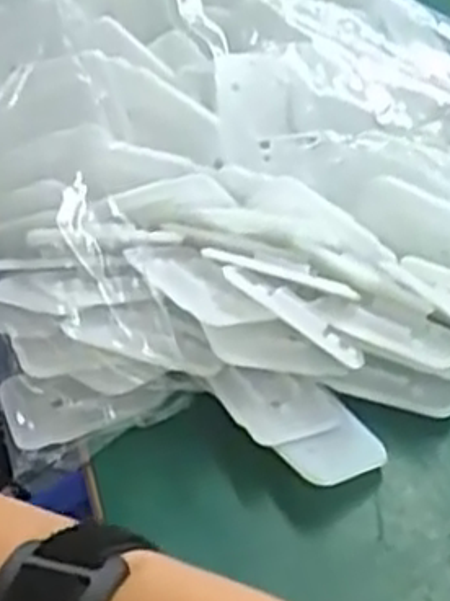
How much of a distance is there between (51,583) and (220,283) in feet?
0.623

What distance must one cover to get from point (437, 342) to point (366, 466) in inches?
2.62

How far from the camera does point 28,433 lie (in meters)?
0.430

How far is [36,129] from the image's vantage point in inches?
18.12

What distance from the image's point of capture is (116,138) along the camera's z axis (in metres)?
0.448

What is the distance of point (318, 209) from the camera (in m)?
0.444

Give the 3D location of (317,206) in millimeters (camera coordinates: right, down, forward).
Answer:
(40, -40, 444)

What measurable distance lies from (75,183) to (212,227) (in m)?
0.062

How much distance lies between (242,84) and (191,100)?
26 millimetres

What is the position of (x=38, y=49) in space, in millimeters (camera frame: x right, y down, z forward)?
(-88, -117, 484)

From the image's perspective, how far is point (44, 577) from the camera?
0.264 metres

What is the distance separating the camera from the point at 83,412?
43.6cm

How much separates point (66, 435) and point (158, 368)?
5.1 centimetres

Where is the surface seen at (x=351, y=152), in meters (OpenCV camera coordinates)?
(0.057, -0.066, 0.461)

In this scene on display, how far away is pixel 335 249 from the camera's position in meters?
0.447

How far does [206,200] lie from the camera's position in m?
0.447

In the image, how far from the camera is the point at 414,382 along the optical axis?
434 millimetres

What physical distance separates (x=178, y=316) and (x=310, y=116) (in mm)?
108
